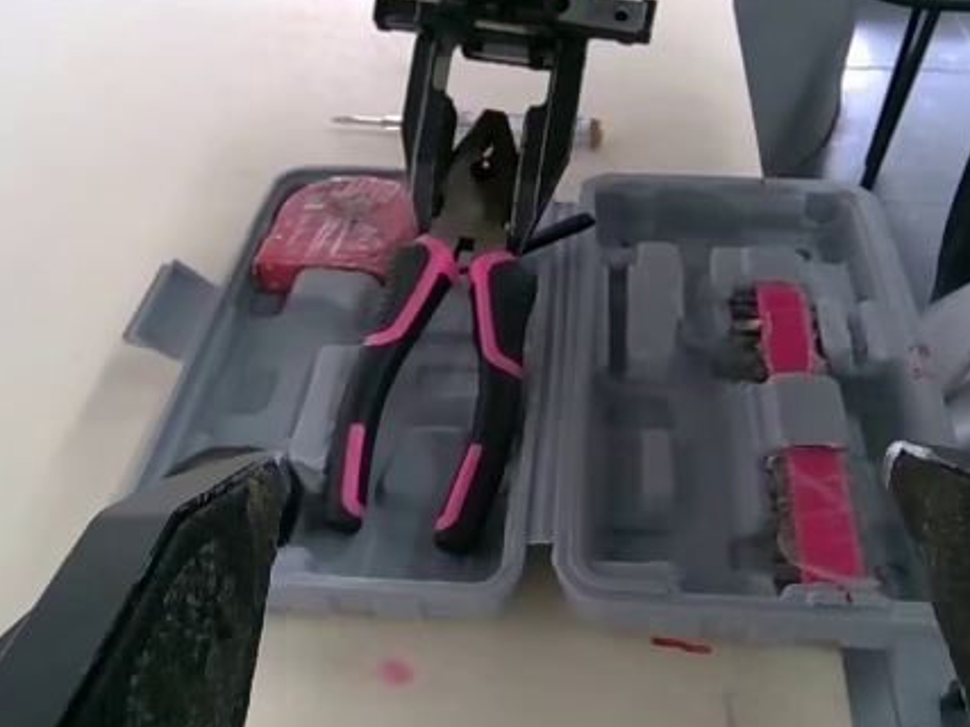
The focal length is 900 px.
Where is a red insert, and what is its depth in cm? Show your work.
Location: (830, 555)
Edge pixels: (792, 517), (853, 509)
Size in the image = sqrt((853 - 792)^2 + (517 - 509)^2) = 62 px
Actual size: about 1.7 cm
Depth = focal length * actual size / size in the image = 900 * 1.7 / 62 = 24.7 cm
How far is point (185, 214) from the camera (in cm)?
37.4
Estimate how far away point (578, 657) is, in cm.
23.2
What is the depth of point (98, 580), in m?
0.067
